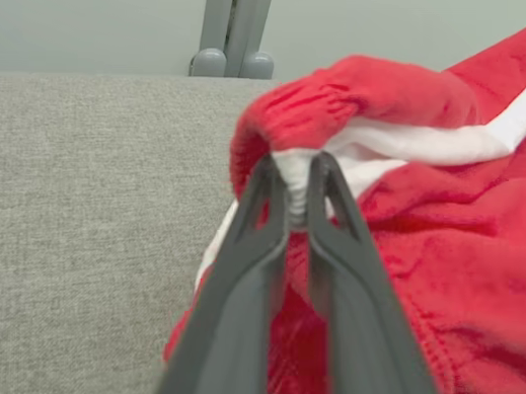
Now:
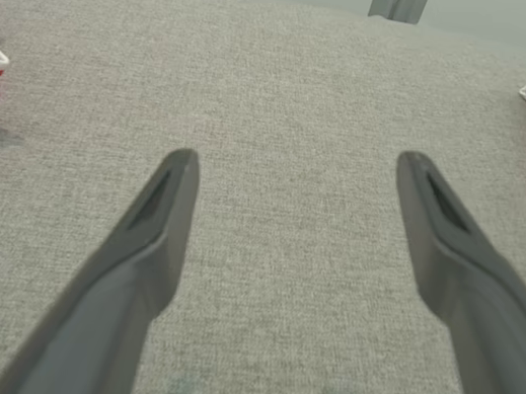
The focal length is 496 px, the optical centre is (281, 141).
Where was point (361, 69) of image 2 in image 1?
[173, 204]
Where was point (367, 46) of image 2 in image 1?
[182, 149]
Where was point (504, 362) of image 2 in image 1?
on the gripper
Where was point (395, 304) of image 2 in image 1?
out of view
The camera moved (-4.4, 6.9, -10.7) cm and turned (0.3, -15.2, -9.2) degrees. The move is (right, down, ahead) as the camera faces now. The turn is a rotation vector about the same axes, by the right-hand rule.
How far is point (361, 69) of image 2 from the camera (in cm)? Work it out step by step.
In image 1: (173, 204)
Lens distortion: small
With the camera's turn undone = (173, 204) rotated by (-0.3, 15.2, 9.2) degrees = (297, 198)
Shift in y = 198 - 69 = 129 px
Pixels from centre = 198 - 141 = 57 px
Depth = (focal length · move down - pixels from centre · move ahead) / shift = (496 · 6.9 - 57 · (-10.7)) / 129 = (3422.4 - (-609.9)) / 129 = 4032.3 / 129 = 31.3 cm
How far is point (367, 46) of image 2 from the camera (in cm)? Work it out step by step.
In image 1: (182, 149)
Lens distortion: small
With the camera's turn undone = (182, 149) rotated by (-0.3, 15.2, 9.2) degrees = (314, 146)
Shift in y = 146 - 46 = 100 px
Pixels from centre = 146 - 141 = 5 px
Depth = (focal length · move down - pixels from centre · move ahead) / shift = (496 · 6.9 - 5 · (-10.7)) / 100 = (3422.4 - (-53.5)) / 100 = 3475.9 / 100 = 34.8 cm
